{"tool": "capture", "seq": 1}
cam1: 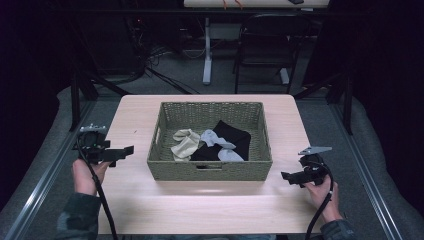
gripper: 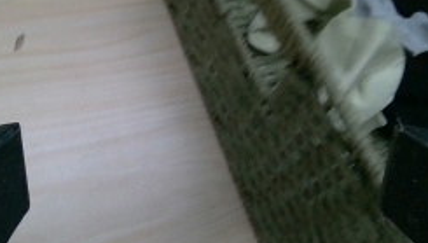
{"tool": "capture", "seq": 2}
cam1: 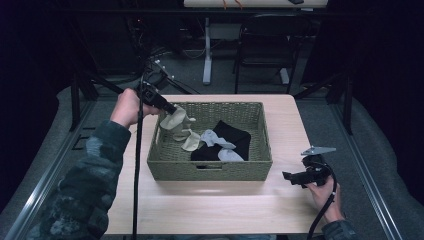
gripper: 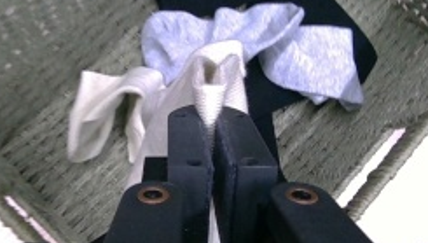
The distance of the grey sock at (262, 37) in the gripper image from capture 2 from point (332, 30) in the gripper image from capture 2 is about 3 inches.
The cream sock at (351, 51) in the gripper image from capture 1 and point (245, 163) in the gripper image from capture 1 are 4 inches apart.
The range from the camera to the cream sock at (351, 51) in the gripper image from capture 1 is 11 inches.
